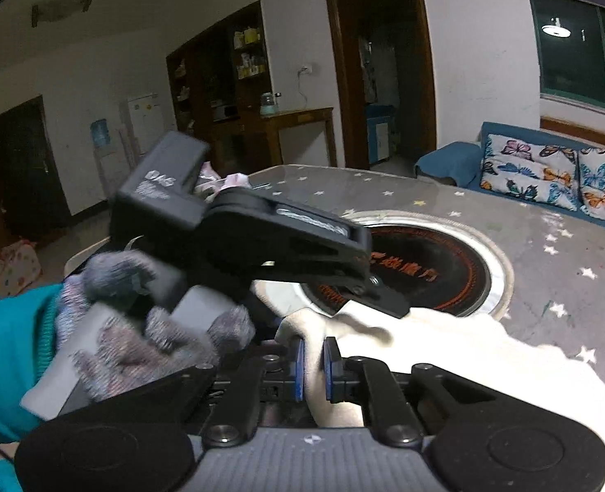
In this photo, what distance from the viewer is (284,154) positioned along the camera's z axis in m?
2.996

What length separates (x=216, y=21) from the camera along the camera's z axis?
9.447 feet

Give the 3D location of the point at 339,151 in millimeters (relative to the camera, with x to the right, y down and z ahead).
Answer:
(330, -856, 2651)

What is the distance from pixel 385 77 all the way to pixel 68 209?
462.7 centimetres

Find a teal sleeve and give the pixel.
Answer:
(13,356)

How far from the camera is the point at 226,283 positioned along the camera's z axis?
169mm

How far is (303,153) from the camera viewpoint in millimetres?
2888

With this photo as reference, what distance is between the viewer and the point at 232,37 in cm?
288.6

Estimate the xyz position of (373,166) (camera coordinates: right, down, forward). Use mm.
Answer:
(801, -905, 3326)

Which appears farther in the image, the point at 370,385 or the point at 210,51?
the point at 210,51

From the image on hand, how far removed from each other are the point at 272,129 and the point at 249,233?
2.190m

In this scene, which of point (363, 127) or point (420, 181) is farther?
point (363, 127)

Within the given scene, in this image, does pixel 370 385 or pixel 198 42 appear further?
pixel 198 42

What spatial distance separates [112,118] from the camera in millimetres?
3407

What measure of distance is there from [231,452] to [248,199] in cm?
11.5

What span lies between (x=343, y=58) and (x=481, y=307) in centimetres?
254.7

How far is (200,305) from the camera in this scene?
0.157 meters

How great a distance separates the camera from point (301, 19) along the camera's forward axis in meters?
2.226
